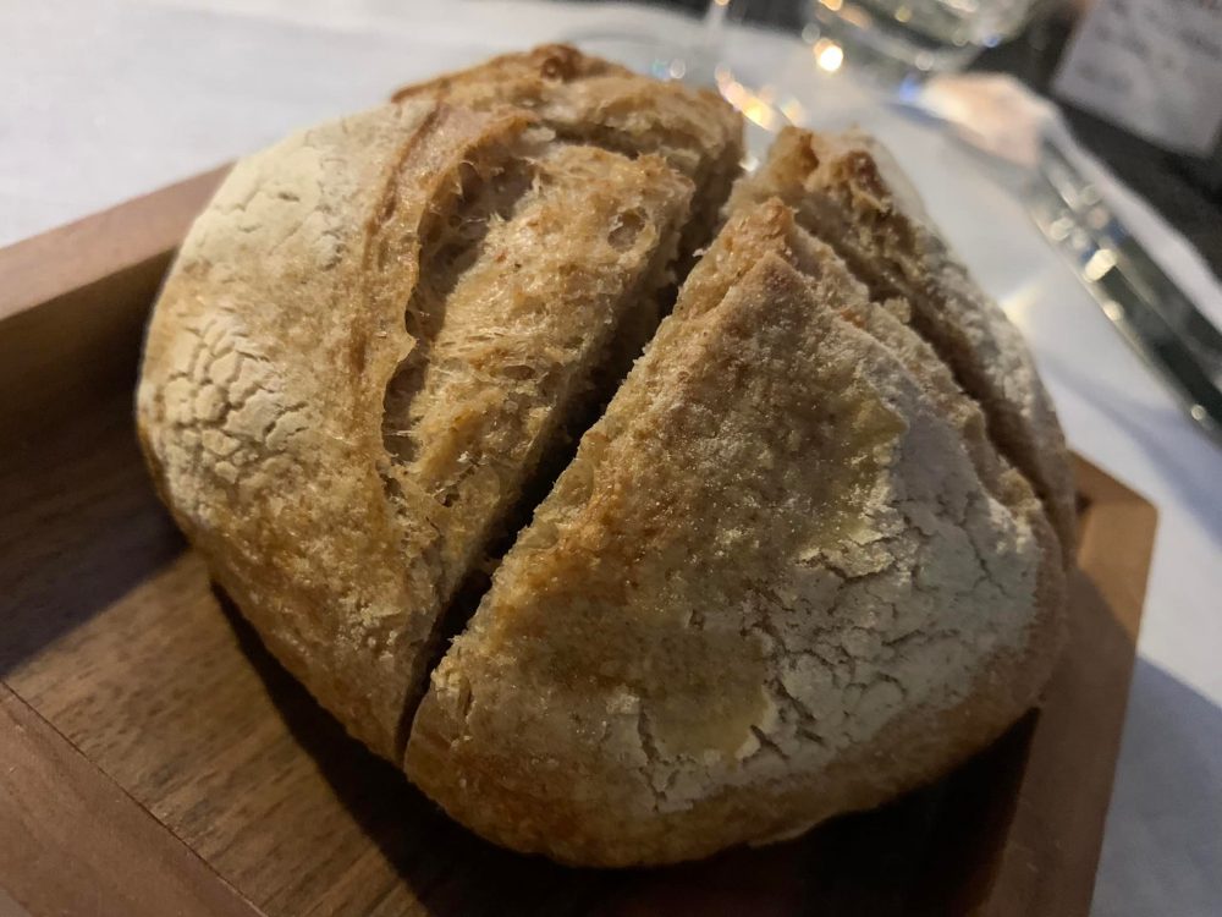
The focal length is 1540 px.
Query: What's the minimum gripper opening that fits around the crusty bread loaf at [680, 516]?
Result: Approx. 14 centimetres
Query: What's the range from the camera to the crusty bread loaf at [680, 516]?
Result: Approx. 21 centimetres
